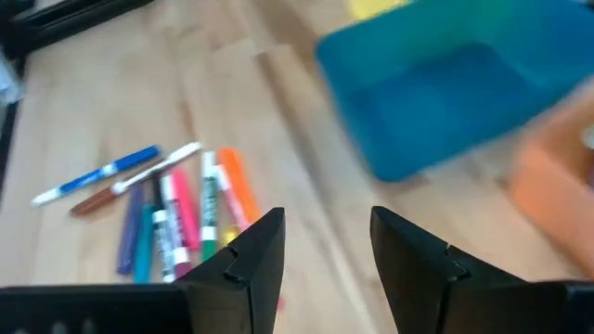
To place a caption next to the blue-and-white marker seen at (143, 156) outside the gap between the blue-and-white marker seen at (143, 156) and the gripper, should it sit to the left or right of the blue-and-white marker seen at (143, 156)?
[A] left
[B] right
A

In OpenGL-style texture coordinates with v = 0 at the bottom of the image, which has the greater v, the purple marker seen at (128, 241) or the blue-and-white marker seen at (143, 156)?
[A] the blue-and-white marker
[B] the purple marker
A

